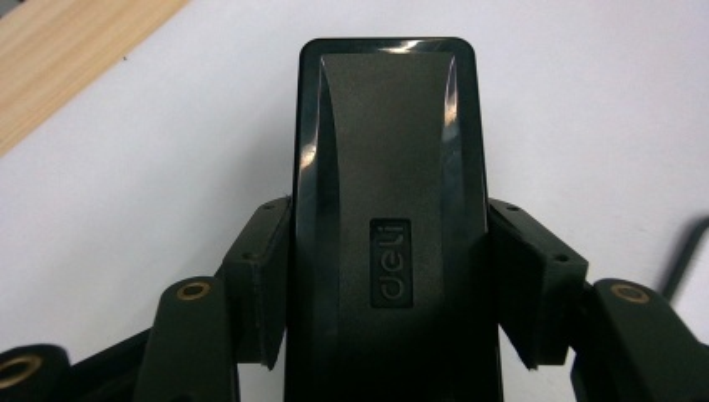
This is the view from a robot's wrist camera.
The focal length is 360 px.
Operator: Measured from the camera, is point (24, 138) farther than the black whiteboard eraser at (388, 226)? Write 1 for yes and 0 for no.
Robot: 1
